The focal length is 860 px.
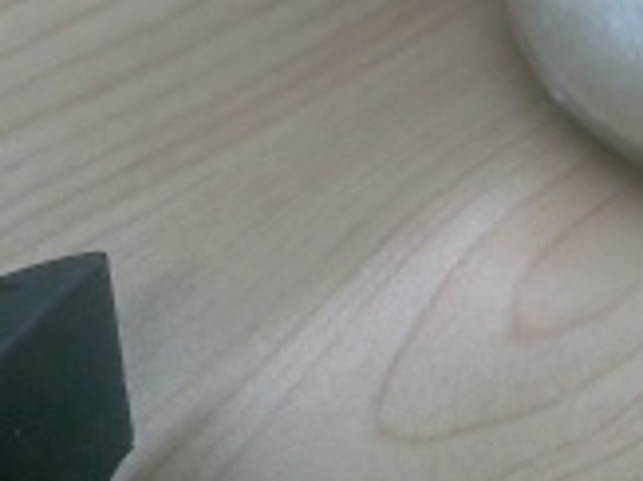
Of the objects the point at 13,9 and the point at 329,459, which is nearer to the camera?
the point at 329,459

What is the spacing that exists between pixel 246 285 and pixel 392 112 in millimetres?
41

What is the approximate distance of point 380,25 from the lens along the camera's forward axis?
163 millimetres

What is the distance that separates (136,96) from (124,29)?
1.6 centimetres

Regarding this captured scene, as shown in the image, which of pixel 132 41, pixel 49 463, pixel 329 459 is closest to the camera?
pixel 49 463

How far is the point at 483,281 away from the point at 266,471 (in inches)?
1.77

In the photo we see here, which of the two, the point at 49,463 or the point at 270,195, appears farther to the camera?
the point at 270,195

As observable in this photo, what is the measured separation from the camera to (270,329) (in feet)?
0.446

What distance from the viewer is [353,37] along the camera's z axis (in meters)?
0.162

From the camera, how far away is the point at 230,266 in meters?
0.142

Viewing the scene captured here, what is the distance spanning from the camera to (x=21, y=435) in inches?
3.15

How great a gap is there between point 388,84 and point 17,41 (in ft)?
0.225

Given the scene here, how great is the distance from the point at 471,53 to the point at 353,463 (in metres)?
0.079

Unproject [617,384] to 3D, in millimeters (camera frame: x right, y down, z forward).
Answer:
(46, 22, 126)

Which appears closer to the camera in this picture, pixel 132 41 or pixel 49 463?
pixel 49 463

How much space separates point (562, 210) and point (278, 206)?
0.048 m

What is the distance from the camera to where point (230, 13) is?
0.167m

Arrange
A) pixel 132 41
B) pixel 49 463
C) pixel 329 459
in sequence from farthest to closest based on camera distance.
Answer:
pixel 132 41
pixel 329 459
pixel 49 463

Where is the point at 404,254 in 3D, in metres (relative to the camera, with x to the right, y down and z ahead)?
(0.014, 0.002, 0.140)

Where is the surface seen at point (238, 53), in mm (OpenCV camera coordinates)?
(-14, -34, 163)

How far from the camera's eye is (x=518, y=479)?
4.75 inches

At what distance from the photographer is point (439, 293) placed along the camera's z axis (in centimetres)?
13.6

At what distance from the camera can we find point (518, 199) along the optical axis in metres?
0.143
